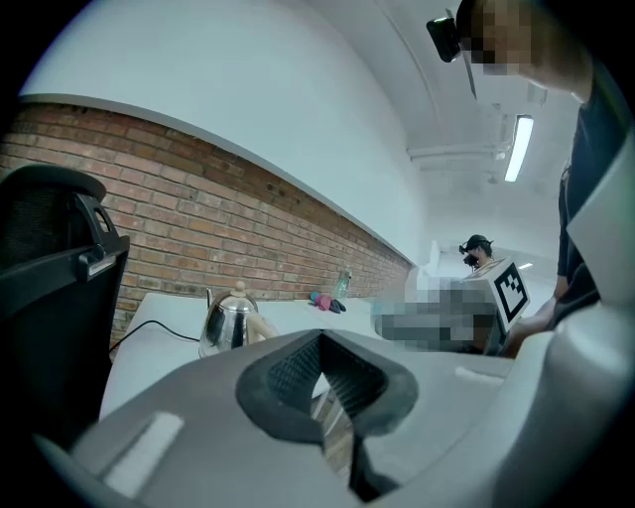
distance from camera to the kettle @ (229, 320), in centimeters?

roughly 27.6 cm

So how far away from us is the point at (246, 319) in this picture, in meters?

roughly 0.290 m

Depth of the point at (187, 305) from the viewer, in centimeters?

roughly 48.8 cm

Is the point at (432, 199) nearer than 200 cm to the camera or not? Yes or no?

no

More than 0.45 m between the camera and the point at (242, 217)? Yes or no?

yes

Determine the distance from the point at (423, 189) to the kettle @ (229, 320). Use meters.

roughly 3.513 m

